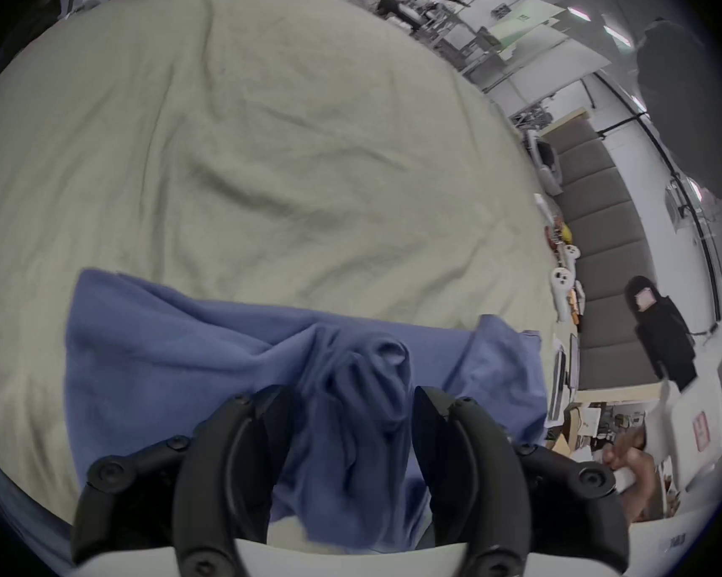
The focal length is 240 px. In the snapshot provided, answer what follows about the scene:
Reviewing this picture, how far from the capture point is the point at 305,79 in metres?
0.189

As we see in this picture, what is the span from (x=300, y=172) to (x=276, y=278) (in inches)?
3.38

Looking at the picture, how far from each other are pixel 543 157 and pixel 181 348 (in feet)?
3.910

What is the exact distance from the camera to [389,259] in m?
0.193

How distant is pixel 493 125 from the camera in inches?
21.23

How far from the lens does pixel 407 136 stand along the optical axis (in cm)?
25.4

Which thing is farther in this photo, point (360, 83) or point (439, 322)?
point (360, 83)

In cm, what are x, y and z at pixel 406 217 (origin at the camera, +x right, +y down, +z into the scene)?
(4.3, -6.6, 21.6)

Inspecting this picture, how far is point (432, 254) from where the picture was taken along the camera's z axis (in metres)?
0.225

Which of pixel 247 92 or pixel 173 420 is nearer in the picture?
pixel 173 420

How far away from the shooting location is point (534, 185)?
59.3cm

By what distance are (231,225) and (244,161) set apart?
5.2 centimetres

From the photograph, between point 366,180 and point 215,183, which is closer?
point 215,183

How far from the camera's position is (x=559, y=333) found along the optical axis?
1.516 ft

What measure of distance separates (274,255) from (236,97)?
154 millimetres

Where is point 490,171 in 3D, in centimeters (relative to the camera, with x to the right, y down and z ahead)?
(25.0, -22.4, 38.3)

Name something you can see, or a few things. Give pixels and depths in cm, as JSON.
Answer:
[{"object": "blue short-sleeved shirt", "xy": [194, 365], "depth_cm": 10.6}]

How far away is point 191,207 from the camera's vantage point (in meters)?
0.118
